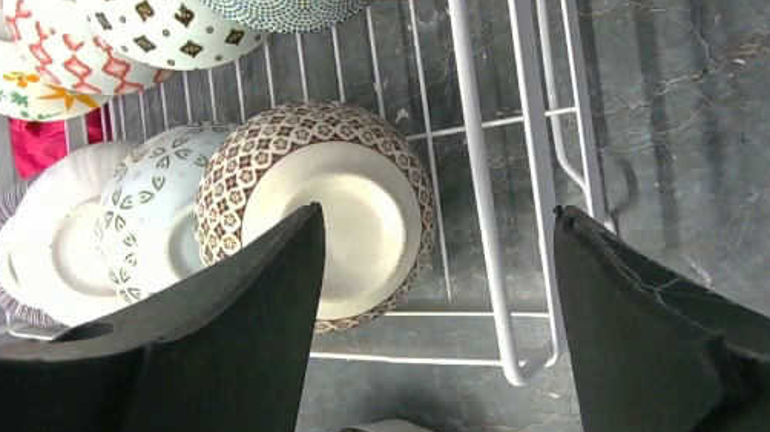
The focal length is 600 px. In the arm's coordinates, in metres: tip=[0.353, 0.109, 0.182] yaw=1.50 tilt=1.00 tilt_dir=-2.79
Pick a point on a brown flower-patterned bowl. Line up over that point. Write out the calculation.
Brown flower-patterned bowl: at (333, 155)
Spot straight below the gripper: (493, 214)
Gap right in the image ≈ -0.086 m
Gap up in the image ≈ 0.016 m
Image right, in the arm's axes = (cos(yaw), sin(yaw)) = (cos(1.50), sin(1.50)) = (0.071, 0.997)
Image up, in the arm's axes = (-sin(yaw), cos(yaw)) = (-0.997, 0.071)
Move = gap right × image right + gap up × image up = -0.086 × (0.071, 0.997) + 0.016 × (-0.997, 0.071) = (-0.022, -0.085) m
Target = tip + move = (0.353, 0.109) + (-0.022, -0.085) = (0.331, 0.024) m
Length of the move = √((-0.022)² + (-0.085)²) = 0.088 m
Lined up already (within 0.02 m)? 0.088 ≥ 0.02, so no
